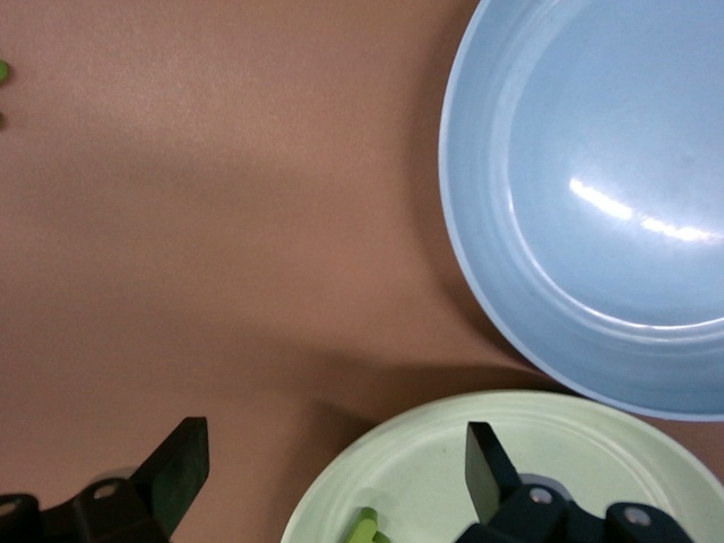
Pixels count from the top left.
Prompt: The spot at pixel 608,258: less than 0.087 m from camera?
Response: no

Prompt: Can you tell how far the spot at pixel 155,430 is from the camera? Measure in meters. Roughly is fine. Number only.
Response: 0.21

Prompt: Find the green plate and give the pixel.
Response: 453,442

